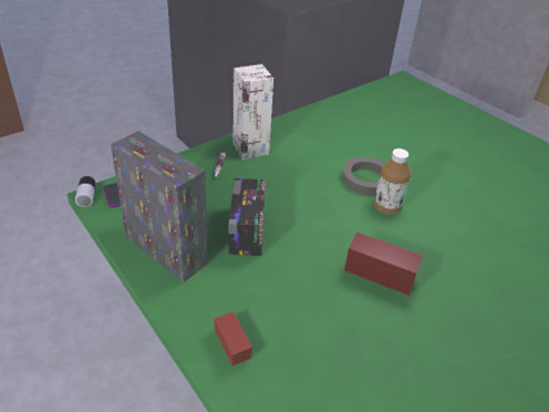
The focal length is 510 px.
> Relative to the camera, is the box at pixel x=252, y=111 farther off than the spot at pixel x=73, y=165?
no
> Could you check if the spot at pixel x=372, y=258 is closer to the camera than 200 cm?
yes
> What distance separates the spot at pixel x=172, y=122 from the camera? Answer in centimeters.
about 274.6 cm
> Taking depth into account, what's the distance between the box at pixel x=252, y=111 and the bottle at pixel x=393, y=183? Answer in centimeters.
about 33.7 cm
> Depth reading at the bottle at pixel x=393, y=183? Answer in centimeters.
about 102.3 cm
